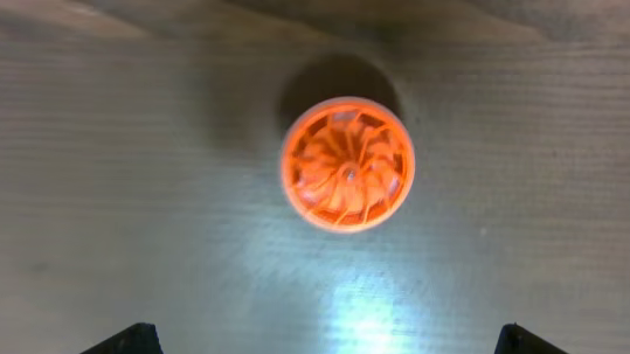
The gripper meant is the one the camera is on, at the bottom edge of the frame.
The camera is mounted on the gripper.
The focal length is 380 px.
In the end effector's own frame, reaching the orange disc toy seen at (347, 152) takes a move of 1 centimetre to the right, 3 centimetres up and 7 centimetres forward.
